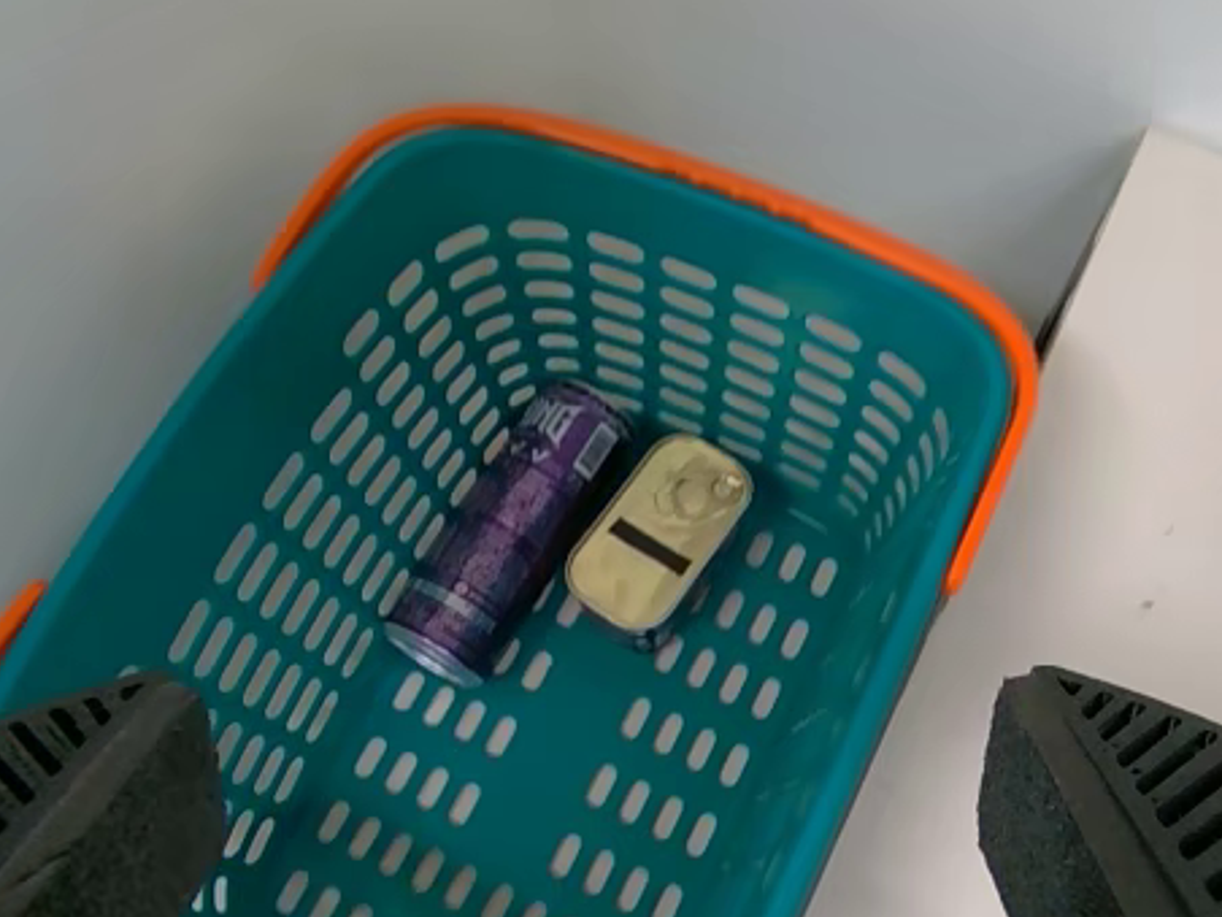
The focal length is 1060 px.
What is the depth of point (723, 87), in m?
0.569
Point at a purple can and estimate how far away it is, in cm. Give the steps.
Location: (487, 569)
Endpoints: (465, 501), (557, 562)
Span in pixels = √((557 - 465)² + (562 - 501)²) = 110 px
Actual span ≈ 5.3 cm
Depth = focal length · actual span / span in pixels = 1060 · 5.3 / 110 = 51.1 cm
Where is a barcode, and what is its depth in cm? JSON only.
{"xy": [601, 444], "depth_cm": 51.9}
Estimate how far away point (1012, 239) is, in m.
0.568
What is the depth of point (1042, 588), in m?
0.402
